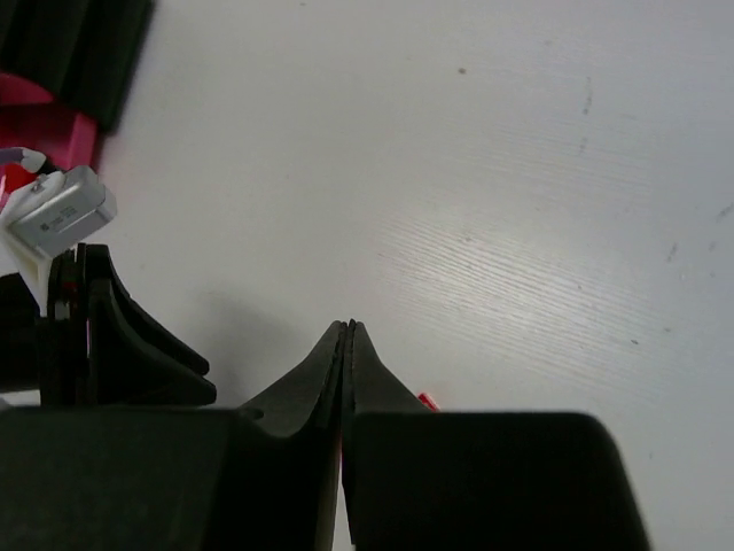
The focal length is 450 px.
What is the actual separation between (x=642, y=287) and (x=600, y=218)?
59 mm

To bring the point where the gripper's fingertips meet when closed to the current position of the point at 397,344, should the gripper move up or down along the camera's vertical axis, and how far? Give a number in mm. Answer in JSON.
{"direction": "down", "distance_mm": 34}

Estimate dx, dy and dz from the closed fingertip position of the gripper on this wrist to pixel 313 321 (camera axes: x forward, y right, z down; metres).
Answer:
(0.247, -0.041, 0.018)

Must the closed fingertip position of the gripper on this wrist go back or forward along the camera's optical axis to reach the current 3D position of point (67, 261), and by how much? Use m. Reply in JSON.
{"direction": "forward", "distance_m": 0.100}

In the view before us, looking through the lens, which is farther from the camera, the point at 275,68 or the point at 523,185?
the point at 275,68

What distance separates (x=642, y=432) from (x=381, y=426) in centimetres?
33.2

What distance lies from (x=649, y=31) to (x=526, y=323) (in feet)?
0.829

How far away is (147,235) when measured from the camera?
487 millimetres

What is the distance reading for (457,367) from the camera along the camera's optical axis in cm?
34.6

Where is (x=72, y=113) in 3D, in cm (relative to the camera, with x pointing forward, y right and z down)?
(50.5, -33.5, -19.2)

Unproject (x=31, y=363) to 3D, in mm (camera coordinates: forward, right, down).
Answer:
(240, -181, 44)

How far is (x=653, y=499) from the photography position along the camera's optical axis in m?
0.286

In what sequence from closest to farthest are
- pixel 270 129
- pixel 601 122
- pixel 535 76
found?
pixel 601 122
pixel 535 76
pixel 270 129

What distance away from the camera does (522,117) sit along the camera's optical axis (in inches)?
14.67

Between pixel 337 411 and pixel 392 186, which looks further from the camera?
pixel 392 186

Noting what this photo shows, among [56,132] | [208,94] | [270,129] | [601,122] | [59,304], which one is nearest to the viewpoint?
[59,304]

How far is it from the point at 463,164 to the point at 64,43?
43.8cm

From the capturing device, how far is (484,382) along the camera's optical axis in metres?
0.337

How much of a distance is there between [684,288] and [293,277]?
1.003ft

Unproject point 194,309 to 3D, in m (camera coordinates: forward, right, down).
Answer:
(0.443, -0.171, 0.027)

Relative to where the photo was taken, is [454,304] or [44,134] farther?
[44,134]

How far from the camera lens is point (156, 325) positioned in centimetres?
31.0

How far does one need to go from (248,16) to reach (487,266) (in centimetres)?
40.3

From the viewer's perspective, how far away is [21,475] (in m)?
0.031

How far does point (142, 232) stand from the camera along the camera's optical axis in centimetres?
49.0

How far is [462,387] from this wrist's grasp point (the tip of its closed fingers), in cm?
21.7

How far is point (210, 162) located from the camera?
47.9cm
